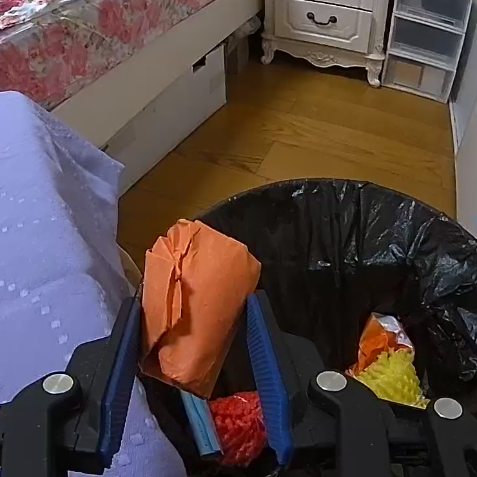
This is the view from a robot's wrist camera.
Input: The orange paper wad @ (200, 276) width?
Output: 3 cm
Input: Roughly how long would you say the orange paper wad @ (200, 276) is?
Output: 5 cm
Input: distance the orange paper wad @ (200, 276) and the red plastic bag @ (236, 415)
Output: 18 cm
